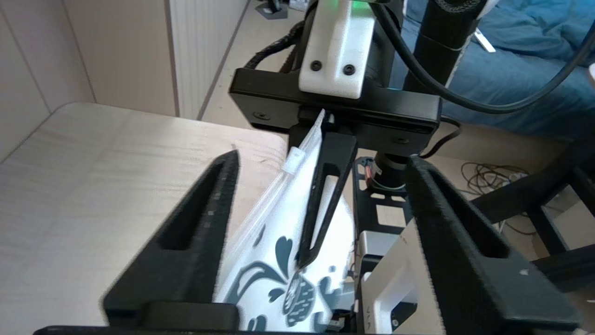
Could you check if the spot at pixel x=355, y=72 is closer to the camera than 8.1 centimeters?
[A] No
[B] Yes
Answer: A
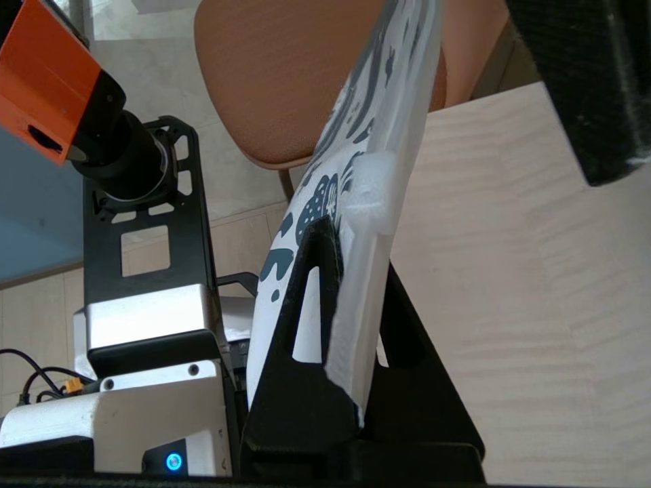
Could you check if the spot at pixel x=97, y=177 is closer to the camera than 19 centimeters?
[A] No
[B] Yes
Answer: A
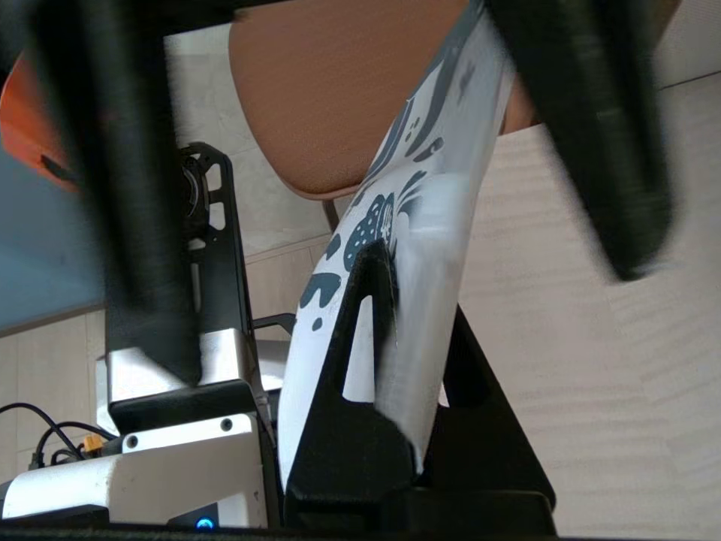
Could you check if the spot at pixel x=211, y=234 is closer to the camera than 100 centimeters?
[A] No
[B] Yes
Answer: B
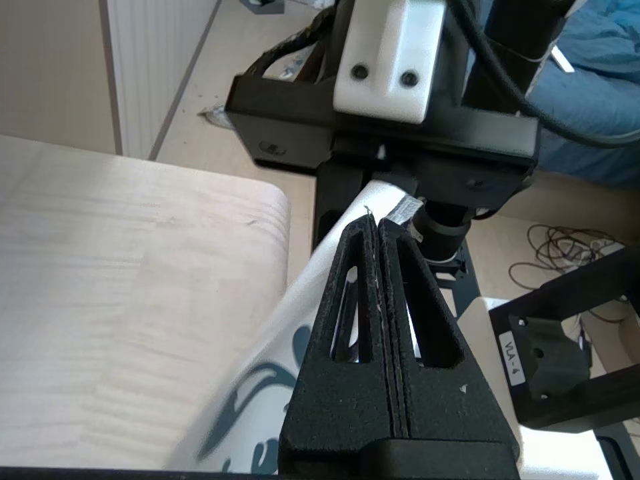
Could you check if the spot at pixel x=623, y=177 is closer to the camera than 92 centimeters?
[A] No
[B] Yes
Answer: A
